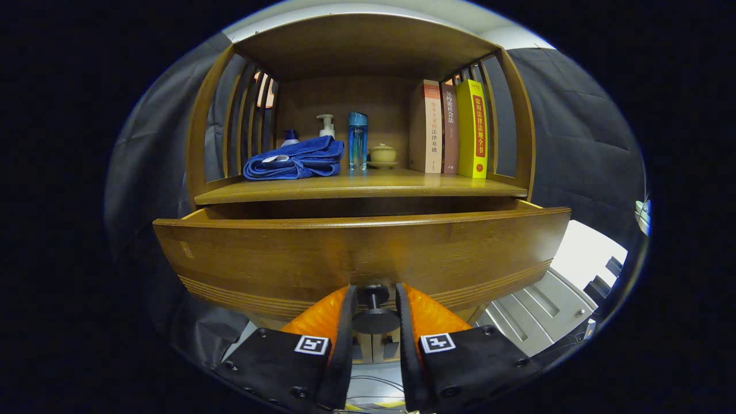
- the depth at the small blue-capped bottle at (290,137)?
- about 0.463 m
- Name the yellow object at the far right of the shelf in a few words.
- A thick yellow book
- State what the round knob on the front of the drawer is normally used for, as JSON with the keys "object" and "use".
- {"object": "drawer knob", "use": "gripping to pull the drawer open or push it shut"}
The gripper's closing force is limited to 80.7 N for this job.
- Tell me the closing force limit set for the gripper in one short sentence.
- The closing force limit is 80.7 N.
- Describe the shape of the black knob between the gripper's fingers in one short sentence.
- The knob is round, with a flat disc-like face.
